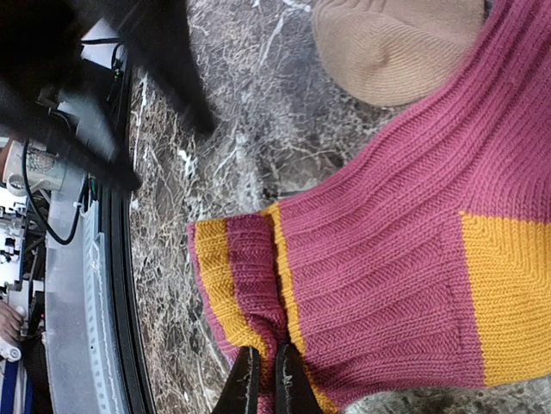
Say whether the arm needs to shift left or right to align with the tan sock at 389,51.
Answer: From what I can see, right.
Q: Based on the wrist camera image, which vertical direction must the end effector shift to point directly at the tan sock at 389,51?
Answer: Move the hand up.
How far must you still advance to be level with the tan sock at 389,51, in mm?
Answer: Roughly 31 mm.
